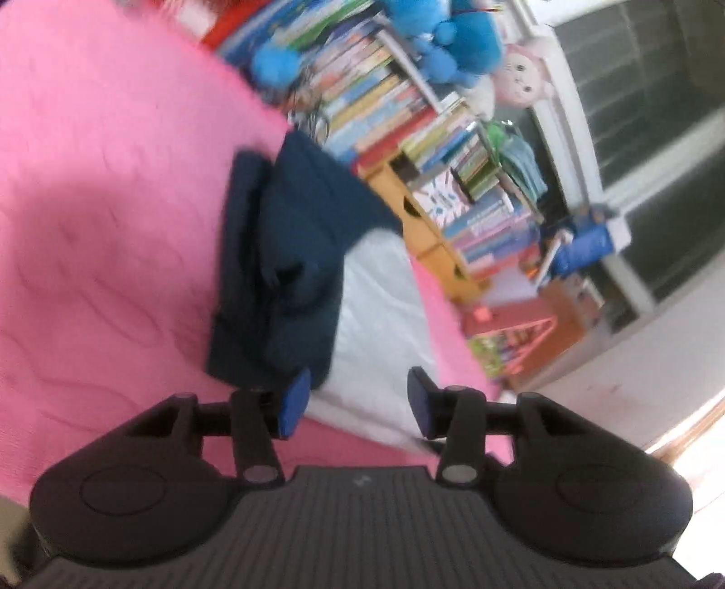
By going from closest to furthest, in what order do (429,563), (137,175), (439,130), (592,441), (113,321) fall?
1. (429,563)
2. (592,441)
3. (113,321)
4. (137,175)
5. (439,130)

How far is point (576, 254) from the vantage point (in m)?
0.810

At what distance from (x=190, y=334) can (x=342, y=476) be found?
0.146 m

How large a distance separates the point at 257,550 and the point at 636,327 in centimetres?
105.1

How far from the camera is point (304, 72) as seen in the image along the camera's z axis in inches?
18.72

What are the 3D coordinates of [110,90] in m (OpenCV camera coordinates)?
(-0.207, -0.167, 0.182)

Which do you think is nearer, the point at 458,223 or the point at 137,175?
the point at 137,175

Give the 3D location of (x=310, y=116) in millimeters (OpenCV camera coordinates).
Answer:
(-89, -305, 525)

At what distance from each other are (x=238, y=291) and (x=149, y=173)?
11.1 centimetres

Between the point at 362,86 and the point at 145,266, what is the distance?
20.68 inches

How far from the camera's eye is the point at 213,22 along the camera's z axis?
34.3 cm

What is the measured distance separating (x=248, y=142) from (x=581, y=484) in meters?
0.416

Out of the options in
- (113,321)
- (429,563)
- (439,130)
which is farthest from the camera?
(439,130)

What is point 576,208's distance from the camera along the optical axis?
0.956 metres

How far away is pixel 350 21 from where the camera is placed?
415 mm

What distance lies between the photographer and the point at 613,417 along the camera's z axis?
0.654 metres

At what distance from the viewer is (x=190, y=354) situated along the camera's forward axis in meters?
0.165

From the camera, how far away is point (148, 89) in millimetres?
229

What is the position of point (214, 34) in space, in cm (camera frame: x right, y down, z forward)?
(-22.0, -38.5, 35.9)

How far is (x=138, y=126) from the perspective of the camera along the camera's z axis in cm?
20.1

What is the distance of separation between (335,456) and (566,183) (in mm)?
1048

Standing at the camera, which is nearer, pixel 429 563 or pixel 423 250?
pixel 429 563

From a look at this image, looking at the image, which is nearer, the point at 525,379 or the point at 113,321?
the point at 113,321
